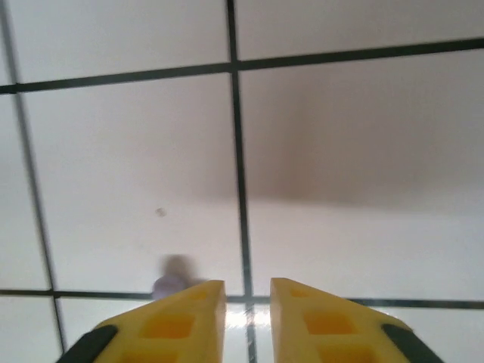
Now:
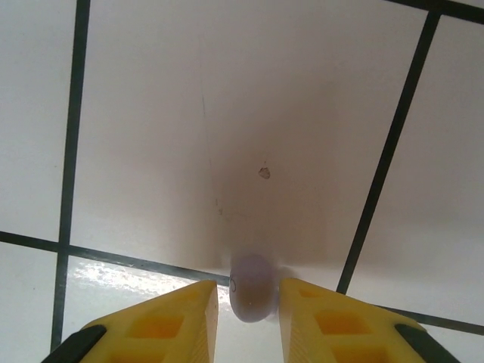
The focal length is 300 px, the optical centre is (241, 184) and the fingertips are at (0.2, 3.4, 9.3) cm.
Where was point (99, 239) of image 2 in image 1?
[76, 283]
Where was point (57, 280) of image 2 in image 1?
[58, 319]
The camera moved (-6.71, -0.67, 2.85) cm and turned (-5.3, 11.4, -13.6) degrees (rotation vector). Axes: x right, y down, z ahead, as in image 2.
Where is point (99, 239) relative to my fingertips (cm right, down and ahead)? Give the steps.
Match in image 1: (76, 283)
Lens distortion: small
With the camera's turn undone = (76, 283) rotated by (5.3, -11.4, 13.6) degrees = (-26, 212)
Disparity in x = -26 - 99 = -125 px
Pixels from centre = -26 - 241 = -267 px
Depth = (focal length * move right - pixels from centre * move ahead) / disparity = (300 * (-6.71) - (-267) * 2.85) / (-125) = (-2013 - (-760.95)) / (-125) = -1252.05 / (-125) = 10.0 cm
Right of the camera = (x - centre x) * depth / focal length = (99 - 241) * 10.0 / 300 = -4.7 cm
Down from the camera = (y - centre y) * depth / focal length = (239 - 184) * 10.0 / 300 = 1.8 cm
Offset = (right, down, depth) - fingertips = (-4.7, 1.8, 10.0) - (0.2, 3.4, 9.3) = (-4.9, -1.6, 0.7) cm
Between the fingers? maybe
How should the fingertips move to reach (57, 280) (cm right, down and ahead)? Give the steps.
Match in image 1: (58, 319)
Lens distortion: small
With the camera's turn undone = (58, 319) rotated by (5.3, -11.4, 13.6) degrees = (-57, 247)
Disparity in x = -57 - 57 = -114 px
Pixels from centre = -57 - 241 = -298 px
Depth = (focal length * move right - pixels from centre * move ahead) / disparity = (300 * (-6.71) - (-298) * 2.85) / (-114) = (-2013 - (-849.3)) / (-114) = -1163.7 / (-114) = 10.2 cm
Right of the camera = (x - centre x) * depth / focal length = (57 - 241) * 10.2 / 300 = -6.3 cm
Down from the camera = (y - centre y) * depth / focal length = (280 - 184) * 10.2 / 300 = 3.3 cm
Offset = (right, down, depth) - fingertips = (-6.3, 3.3, 10.2) - (0.2, 3.4, 9.3) = (-6.5, -0.1, 0.9) cm
Between the fingers? no
